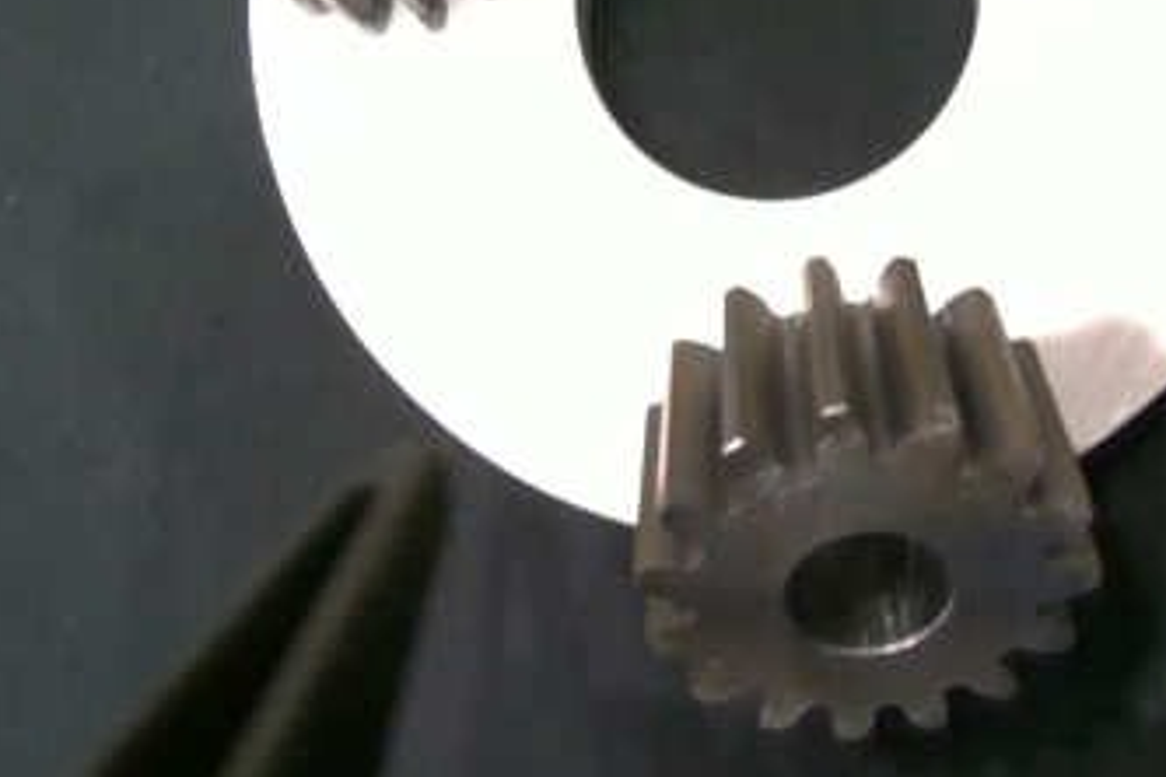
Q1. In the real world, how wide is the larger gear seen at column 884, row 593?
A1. I'd estimate 4.1 cm.

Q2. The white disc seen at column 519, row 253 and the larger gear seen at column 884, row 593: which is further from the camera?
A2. The white disc, by depth.

